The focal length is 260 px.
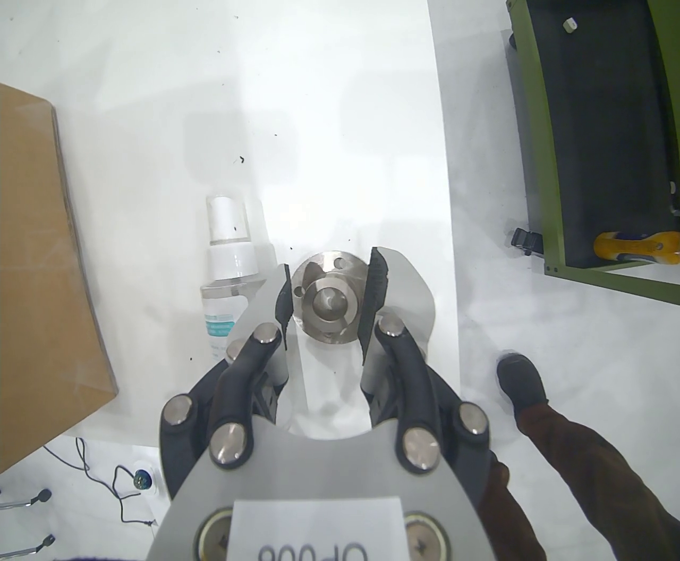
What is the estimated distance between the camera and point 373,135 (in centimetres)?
39.5

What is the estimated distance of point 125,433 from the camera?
53.3 centimetres

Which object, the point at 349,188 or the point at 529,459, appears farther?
the point at 529,459

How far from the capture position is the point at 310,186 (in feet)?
1.352

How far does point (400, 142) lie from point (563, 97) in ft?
1.579

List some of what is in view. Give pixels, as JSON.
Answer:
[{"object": "round metal flange", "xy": [329, 299]}, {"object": "clear spray bottle", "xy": [228, 265]}, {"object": "box wall", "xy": [43, 265]}]

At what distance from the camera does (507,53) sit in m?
0.619

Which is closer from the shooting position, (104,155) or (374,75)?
(374,75)

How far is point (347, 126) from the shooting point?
15.72 inches

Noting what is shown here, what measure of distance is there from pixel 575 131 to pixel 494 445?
911mm

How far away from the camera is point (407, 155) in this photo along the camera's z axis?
39.2 cm

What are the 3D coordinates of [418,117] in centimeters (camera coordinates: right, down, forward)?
(14.0, -24.4, 38.5)

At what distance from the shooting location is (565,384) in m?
0.707

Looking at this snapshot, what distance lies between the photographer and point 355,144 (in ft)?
1.309

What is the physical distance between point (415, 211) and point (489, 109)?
0.526 m

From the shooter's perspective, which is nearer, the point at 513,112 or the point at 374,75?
the point at 374,75

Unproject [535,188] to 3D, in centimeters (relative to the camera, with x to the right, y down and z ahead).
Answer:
(56.0, -22.8, 64.9)

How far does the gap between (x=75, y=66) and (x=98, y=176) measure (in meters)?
0.265
